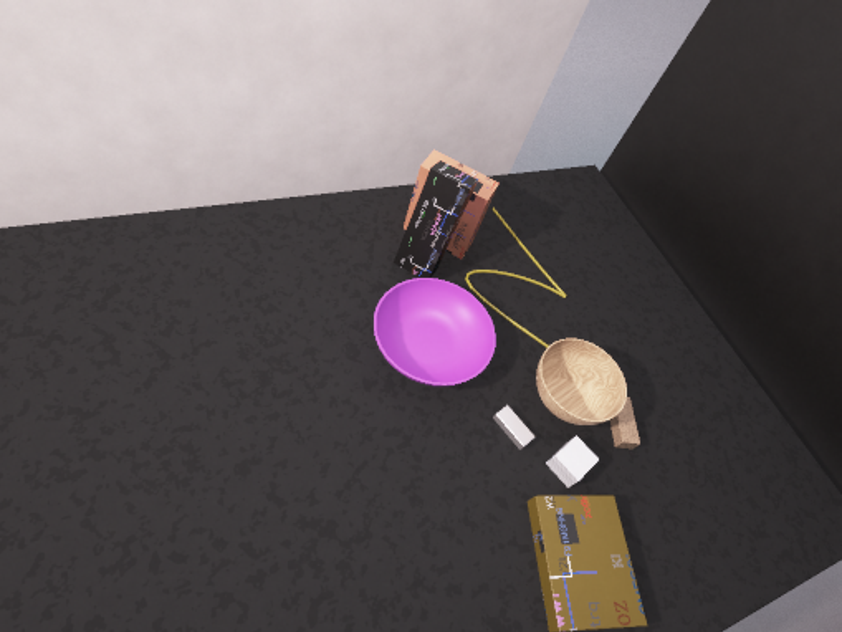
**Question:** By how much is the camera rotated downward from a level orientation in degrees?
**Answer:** approximately 54 degrees

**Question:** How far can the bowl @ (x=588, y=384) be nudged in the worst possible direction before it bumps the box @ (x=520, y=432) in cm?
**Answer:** approximately 3.5 cm

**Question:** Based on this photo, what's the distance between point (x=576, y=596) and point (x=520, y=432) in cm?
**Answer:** approximately 18.0 cm

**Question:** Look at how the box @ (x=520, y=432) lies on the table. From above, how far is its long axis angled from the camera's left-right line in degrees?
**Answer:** approximately 51 degrees

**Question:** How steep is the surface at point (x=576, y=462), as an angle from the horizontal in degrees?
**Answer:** approximately 1 degree

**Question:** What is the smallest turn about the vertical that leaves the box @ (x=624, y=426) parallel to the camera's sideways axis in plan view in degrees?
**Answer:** approximately 89 degrees

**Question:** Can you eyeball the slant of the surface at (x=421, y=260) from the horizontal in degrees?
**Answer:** approximately 71 degrees

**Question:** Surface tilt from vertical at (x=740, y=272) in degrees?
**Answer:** approximately 0 degrees

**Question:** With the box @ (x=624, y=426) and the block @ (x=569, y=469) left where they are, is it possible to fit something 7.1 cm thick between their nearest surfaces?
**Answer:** nope

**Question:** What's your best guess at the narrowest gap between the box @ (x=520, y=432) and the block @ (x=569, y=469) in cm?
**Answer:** approximately 3.1 cm

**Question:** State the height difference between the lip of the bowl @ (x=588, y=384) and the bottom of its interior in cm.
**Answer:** approximately 5.5 cm

